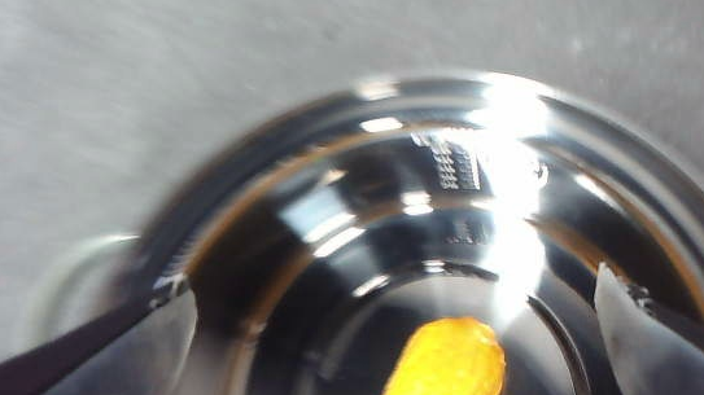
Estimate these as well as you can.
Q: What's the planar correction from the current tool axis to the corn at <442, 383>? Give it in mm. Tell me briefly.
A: Go 17mm right and 84mm down.
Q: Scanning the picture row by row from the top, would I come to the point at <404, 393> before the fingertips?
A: No.
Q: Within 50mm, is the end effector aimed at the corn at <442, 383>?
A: No.
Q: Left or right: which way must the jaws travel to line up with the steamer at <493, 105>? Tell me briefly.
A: Right, I think.
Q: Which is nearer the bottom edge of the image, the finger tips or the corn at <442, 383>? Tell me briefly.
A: The corn at <442, 383> is closer to the bottom edge than the finger tips.
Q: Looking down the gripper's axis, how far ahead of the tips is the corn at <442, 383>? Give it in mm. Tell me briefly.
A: Close to 68mm.
